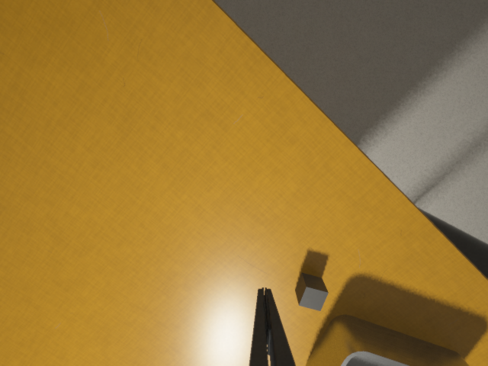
The Euclidean distance from the gripper fingertips to the cube is 16 centimeters.
The Euclidean distance from the gripper fingertips to the spot at pixel (72,204) is 27 centimeters.
The Euclidean distance from the gripper fingertips to the spot at pixel (222,129) is 18 centimeters.
